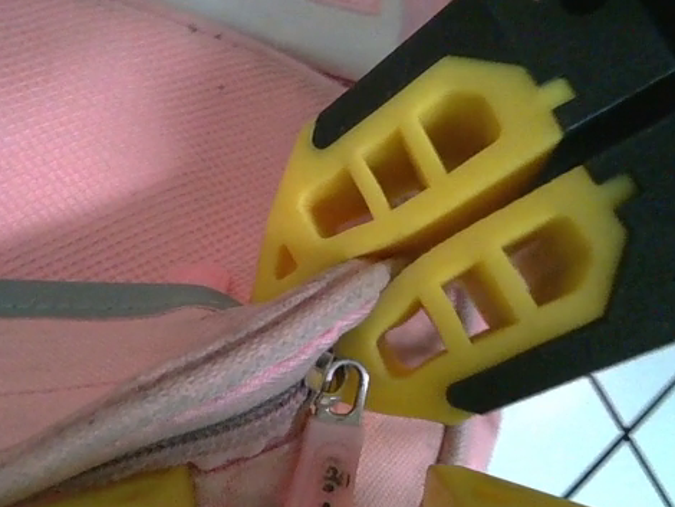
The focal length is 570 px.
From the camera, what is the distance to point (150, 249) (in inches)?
4.98

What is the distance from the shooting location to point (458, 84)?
0.086 m

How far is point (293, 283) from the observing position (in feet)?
0.332

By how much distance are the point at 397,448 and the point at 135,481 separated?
51 mm

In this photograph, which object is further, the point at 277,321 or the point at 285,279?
the point at 285,279

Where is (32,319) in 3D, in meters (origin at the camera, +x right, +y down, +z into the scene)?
(-0.062, 0.013, 0.111)

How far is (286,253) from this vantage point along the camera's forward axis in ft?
0.340

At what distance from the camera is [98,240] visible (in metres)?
0.123

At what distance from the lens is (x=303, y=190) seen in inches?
3.92

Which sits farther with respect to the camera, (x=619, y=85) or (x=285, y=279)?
(x=285, y=279)

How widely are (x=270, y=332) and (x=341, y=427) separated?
0.87 inches

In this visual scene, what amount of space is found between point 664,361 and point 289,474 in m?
0.283

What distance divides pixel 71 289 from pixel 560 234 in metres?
0.095

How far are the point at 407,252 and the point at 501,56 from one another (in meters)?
0.032

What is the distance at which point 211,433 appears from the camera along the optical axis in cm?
8.2

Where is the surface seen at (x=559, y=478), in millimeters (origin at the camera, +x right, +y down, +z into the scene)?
(101, 103, 260)

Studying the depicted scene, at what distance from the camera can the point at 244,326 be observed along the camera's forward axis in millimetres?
81

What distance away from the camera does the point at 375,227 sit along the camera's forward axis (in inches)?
3.64

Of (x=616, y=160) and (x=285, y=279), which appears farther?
(x=285, y=279)

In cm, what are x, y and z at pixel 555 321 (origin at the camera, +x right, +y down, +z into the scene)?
(3.0, 0.9, 8.0)
